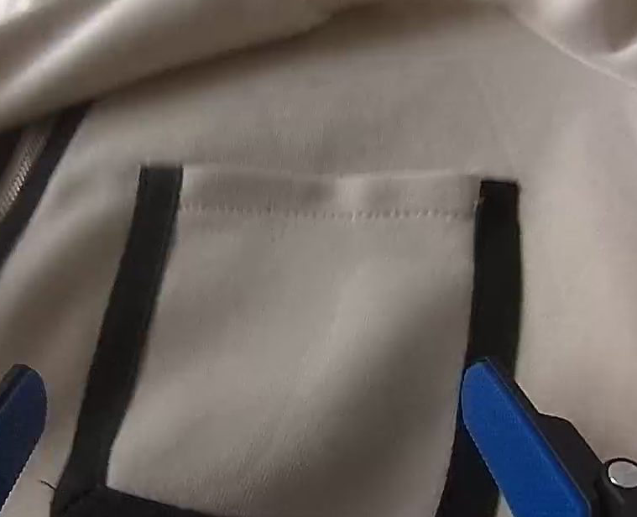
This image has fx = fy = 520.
Input: need distance pixel <412, 162> to pixel <378, 280>
[A] 0.011m
[B] 0.022m
[C] 0.044m
[D] 0.089m
Output: C
Input: How far does the camera sit from pixel <128, 39>?
[A] 0.181m
[B] 0.114m
Output: A
Input: What's the depth of pixel <171, 44> in this frame?
[A] 0.111m
[B] 0.183m
Output: B
Input: Pixel <412, 162> or pixel <635, 237>: which one is farther away from the camera?
[A] pixel <412, 162>
[B] pixel <635, 237>
Output: A
Input: Pixel <378, 280> and pixel <635, 394>: which of them is farther from the lens?
[A] pixel <635, 394>
[B] pixel <378, 280>
Output: B
Input: Measure pixel <171, 44> to pixel <635, 394>, straight line.
[A] 0.138m
[B] 0.198m
Output: B
Input: Along the viewing direction, how far away is pixel <627, 437>?
[A] 0.111m
[B] 0.189m
Output: A
Input: Taking depth into account, what's the distance between pixel <128, 39> and pixel <635, 237>?
[A] 0.195m
[B] 0.064m
[C] 0.111m
[D] 0.341m
Output: A
